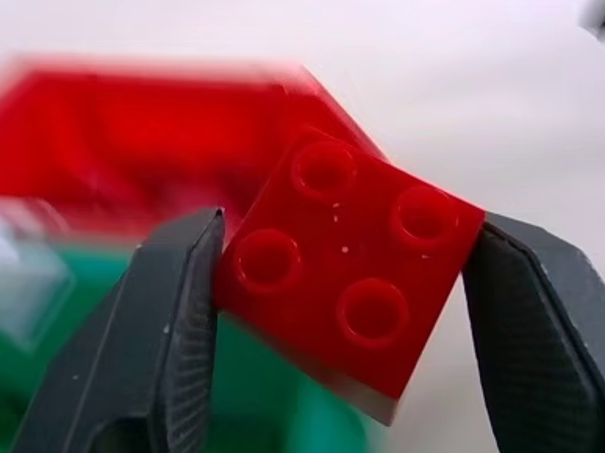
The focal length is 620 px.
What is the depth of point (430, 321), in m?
0.086
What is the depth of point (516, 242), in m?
0.082
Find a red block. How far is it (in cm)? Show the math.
Location: (344, 260)
Opposite edges: (242, 220), (437, 317)
Size in the image = √((437 - 242)² + (317 - 220)²) = 218 px
Actual size ≈ 3.2 cm
Distance from the camera = focal length · actual size / size in the image = 620 · 3.2 / 218 = 9.1 cm
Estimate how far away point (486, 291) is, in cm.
8.9
